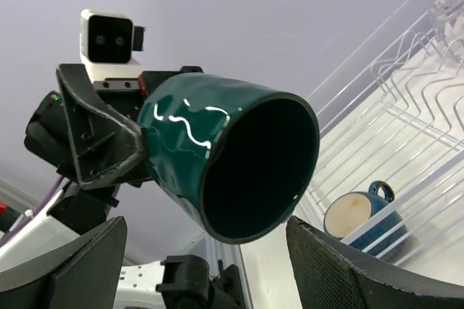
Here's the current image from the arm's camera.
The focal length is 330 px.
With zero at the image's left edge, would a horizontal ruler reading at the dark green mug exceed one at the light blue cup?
No
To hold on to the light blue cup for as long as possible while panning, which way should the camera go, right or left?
Right
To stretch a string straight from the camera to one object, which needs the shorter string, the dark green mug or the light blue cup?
The dark green mug
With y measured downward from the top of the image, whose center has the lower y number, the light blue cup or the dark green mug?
The dark green mug
